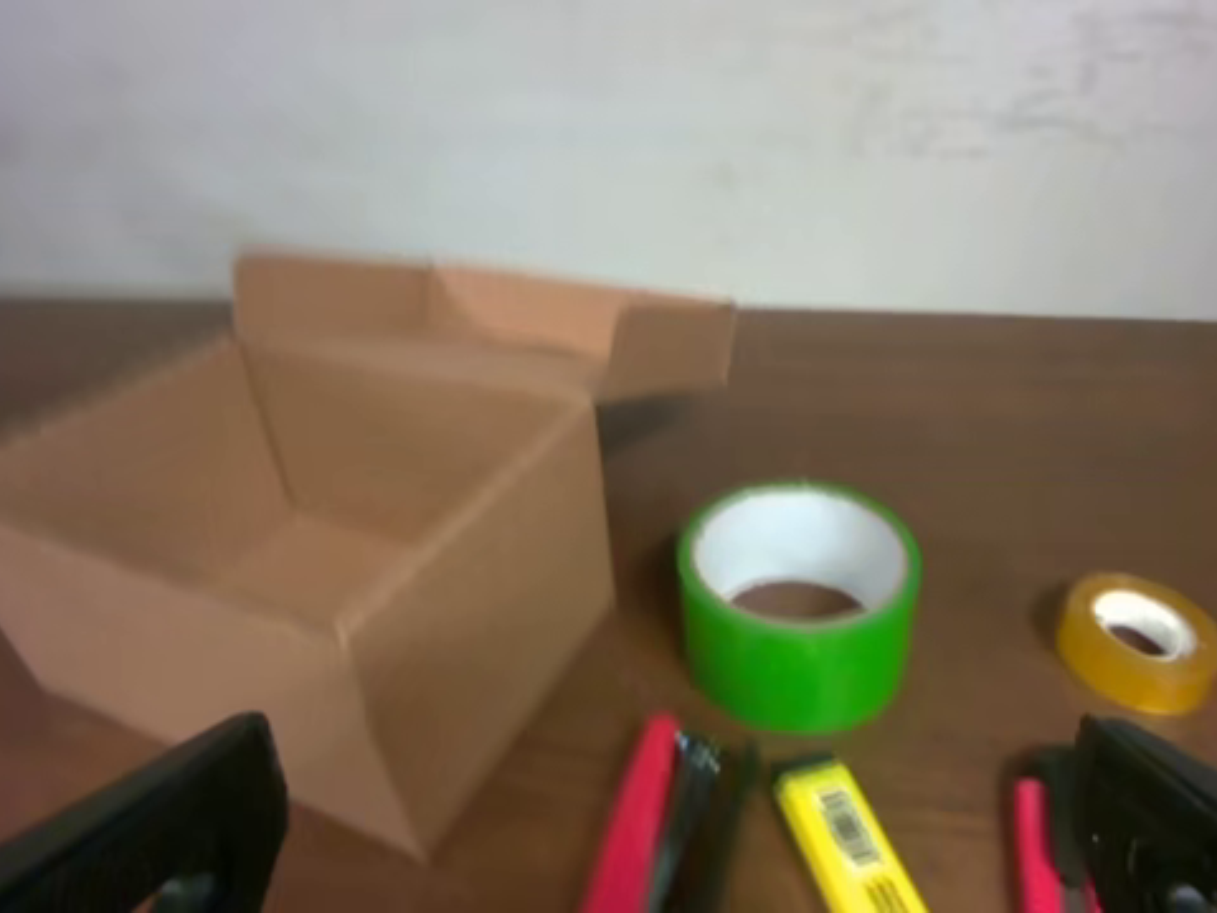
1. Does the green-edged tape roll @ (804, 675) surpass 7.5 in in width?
No.
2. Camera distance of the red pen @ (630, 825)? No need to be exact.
Maybe 25 cm.
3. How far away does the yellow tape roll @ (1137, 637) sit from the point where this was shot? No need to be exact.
Estimated at 32 cm.
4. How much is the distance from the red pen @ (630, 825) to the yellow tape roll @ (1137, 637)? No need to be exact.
Approximately 21 cm.
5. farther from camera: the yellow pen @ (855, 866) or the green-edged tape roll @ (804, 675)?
The green-edged tape roll is more distant.
